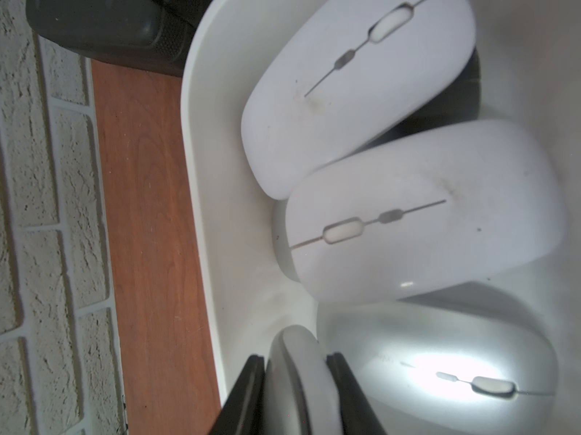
Which of these is closer to the viewer: point [170, 30] or the silver-white mouse located at [305, 395]? The silver-white mouse located at [305, 395].
How much farther away does point [439, 344] sit than point [317, 392]? Roughly 49 millimetres.
What's the z-distance of point [419, 381] from the camera? Roughly 114 millimetres.
In the actual world, the silver-white mouse located at [305, 395] is how far from point [439, 344]? Roughly 83 millimetres.
